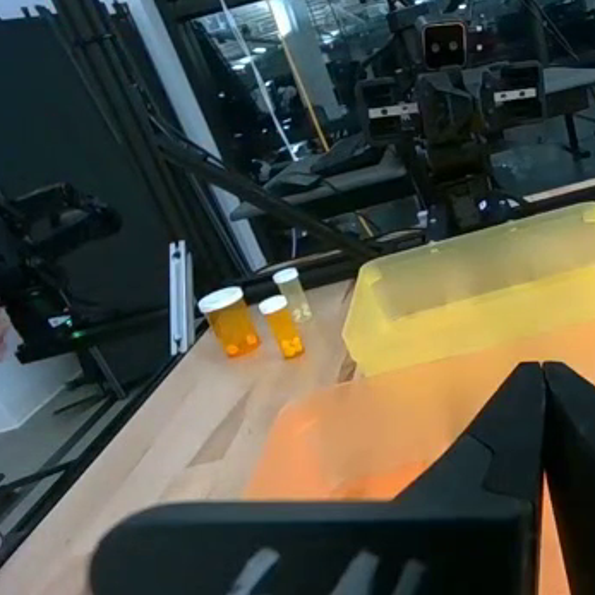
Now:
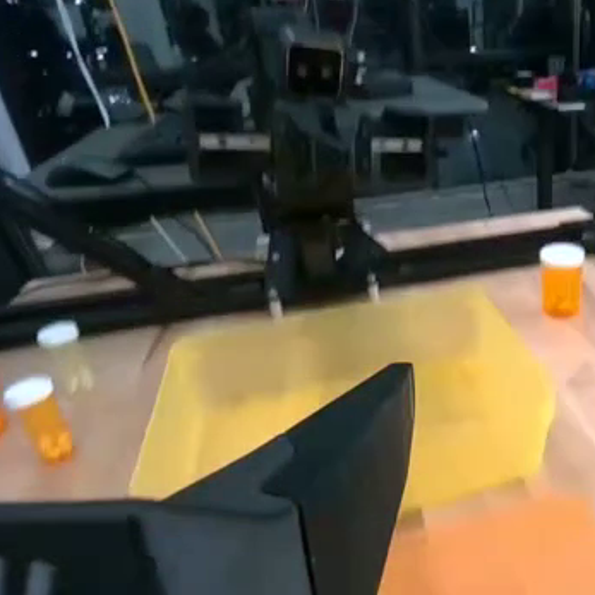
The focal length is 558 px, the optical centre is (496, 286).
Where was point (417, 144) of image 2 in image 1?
[532, 92]
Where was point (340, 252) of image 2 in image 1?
[483, 204]
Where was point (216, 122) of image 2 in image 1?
[379, 101]
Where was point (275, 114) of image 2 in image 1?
[418, 83]
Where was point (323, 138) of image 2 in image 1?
[455, 91]
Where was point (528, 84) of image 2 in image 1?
out of view
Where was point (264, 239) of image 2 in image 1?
[423, 212]
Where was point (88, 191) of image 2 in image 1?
[293, 197]
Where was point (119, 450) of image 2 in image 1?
[332, 348]
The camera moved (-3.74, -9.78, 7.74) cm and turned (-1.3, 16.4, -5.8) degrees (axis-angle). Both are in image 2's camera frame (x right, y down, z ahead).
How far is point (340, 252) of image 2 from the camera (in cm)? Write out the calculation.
Same point in image 1: (483, 204)
Lens distortion: small
Without the rotation = (483, 204) rotated by (1.3, -16.4, 5.8) degrees = (327, 177)
Disparity in y = 177 - 252 = -75 px
Pixels from centre = 177 - 286 = -109 px
Depth = (focal length · move down - pixels from centre · move ahead) / disparity = (558 · (-9.78) - (-109) · 7.74) / (-75) = (-5457.24 - (-843.66)) / (-75) = -4613.58 / (-75) = 61.5 cm
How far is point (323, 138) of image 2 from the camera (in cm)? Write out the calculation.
Same point in image 1: (455, 91)
Lens distortion: small
Without the rotation = (455, 91) rotated by (1.3, -16.4, 5.8) degrees = (308, 53)
Disparity in y = 53 - 138 = -85 px
Pixels from centre = 53 - 286 = -233 px
Depth = (focal length · move down - pixels from centre · move ahead) / disparity = (558 · (-9.78) - (-233) · 7.74) / (-85) = (-5457.24 - (-1803.42)) / (-85) = -3653.82 / (-85) = 43.0 cm
